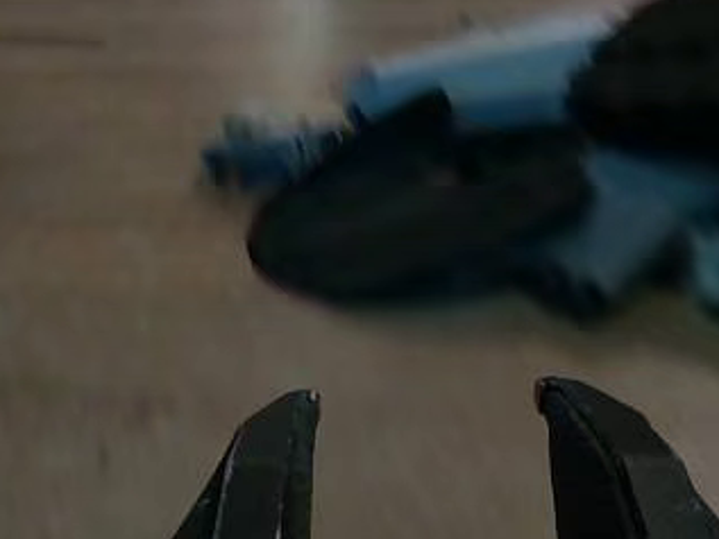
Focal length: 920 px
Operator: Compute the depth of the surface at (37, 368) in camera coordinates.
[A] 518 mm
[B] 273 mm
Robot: B
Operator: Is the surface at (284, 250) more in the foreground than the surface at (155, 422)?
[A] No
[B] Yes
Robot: A
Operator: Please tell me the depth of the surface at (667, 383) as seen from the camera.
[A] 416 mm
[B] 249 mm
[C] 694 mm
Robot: B
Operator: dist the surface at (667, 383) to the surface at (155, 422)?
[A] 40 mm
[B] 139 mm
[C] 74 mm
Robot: B
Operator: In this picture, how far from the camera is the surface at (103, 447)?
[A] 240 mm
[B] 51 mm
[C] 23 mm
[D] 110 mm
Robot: A
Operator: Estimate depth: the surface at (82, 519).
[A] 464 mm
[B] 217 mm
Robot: B
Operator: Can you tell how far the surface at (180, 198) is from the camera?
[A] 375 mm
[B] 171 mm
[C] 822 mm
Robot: A
